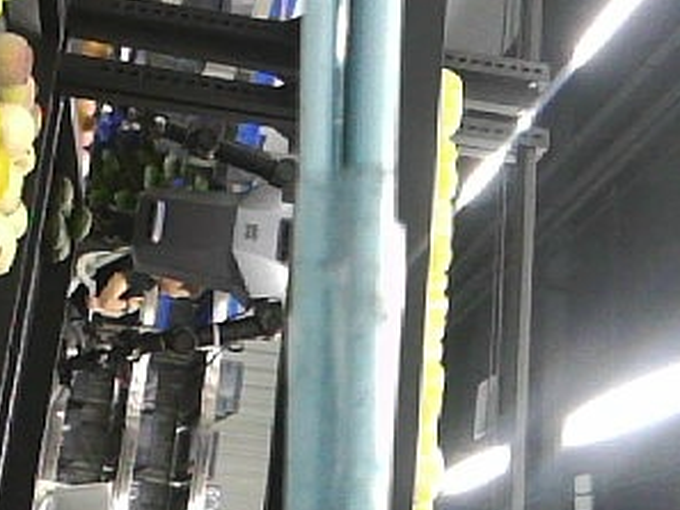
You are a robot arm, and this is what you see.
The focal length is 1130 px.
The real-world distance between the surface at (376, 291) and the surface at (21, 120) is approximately 5.2 feet.
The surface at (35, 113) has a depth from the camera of 5.7 feet.
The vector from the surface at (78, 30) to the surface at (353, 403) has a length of 6.7 feet.
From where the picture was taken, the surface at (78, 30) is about 6.7 feet away.
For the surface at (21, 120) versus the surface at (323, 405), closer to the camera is the surface at (323, 405).
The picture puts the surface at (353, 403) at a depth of 0.3 feet.
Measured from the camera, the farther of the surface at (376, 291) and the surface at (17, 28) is the surface at (17, 28).
